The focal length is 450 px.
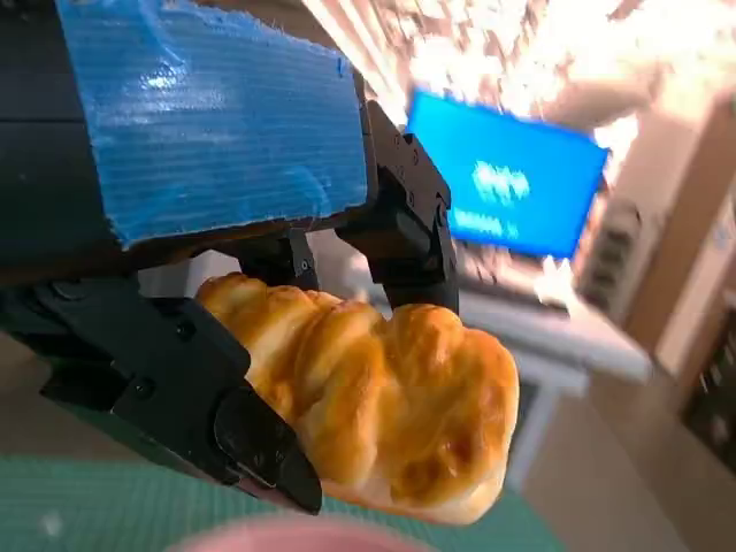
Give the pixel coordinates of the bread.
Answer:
(380,403)

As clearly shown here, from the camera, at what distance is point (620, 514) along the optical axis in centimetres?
167.3

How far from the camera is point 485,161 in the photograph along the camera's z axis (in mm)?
1115

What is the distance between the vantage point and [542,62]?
392.1cm

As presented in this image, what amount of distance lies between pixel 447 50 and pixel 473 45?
227mm

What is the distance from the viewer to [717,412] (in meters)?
2.308

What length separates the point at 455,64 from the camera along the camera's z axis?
4.127 meters

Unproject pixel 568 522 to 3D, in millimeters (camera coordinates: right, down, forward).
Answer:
(698, 842, 1543)

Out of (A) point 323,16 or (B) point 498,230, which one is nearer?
(B) point 498,230

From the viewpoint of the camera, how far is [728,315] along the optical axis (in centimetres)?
243.6

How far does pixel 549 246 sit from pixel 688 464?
1.845m

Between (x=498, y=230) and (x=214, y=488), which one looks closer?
(x=214, y=488)

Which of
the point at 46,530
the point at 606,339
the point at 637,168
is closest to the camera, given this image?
the point at 46,530

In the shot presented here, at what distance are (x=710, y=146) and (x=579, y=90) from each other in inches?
46.35

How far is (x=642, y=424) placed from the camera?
2.486 m

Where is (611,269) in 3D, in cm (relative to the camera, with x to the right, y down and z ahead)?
(189.5, -7.2, 347.2)

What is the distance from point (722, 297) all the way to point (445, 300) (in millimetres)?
3099

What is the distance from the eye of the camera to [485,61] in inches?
160.24
